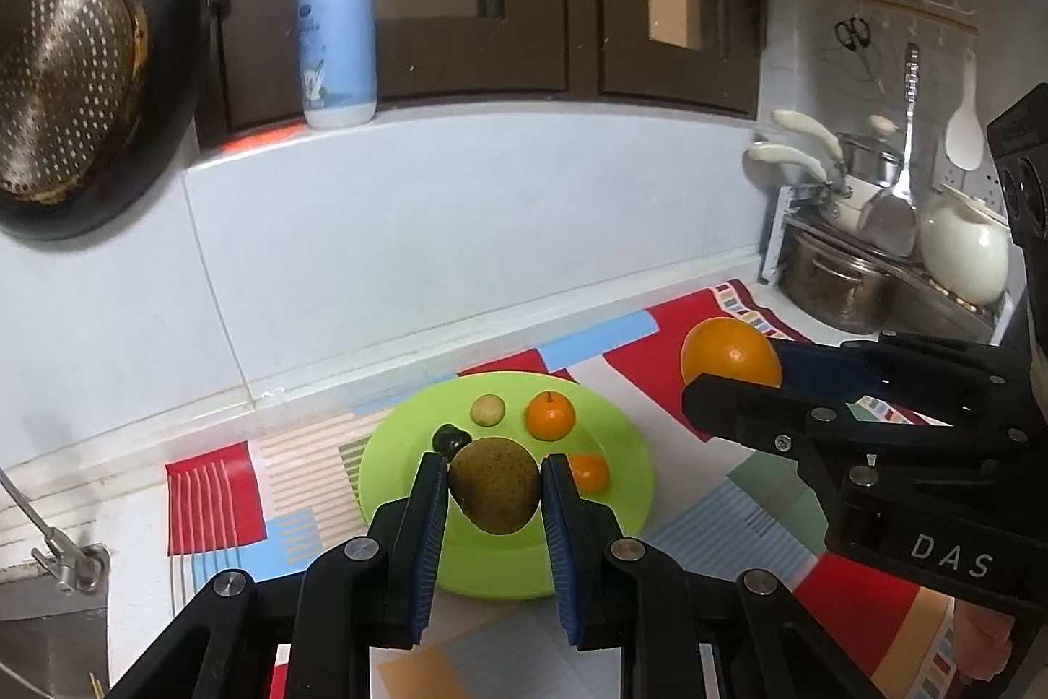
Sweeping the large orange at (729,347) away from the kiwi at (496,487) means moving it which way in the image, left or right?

right

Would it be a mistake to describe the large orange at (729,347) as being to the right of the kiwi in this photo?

no

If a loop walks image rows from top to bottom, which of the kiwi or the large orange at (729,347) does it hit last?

the kiwi

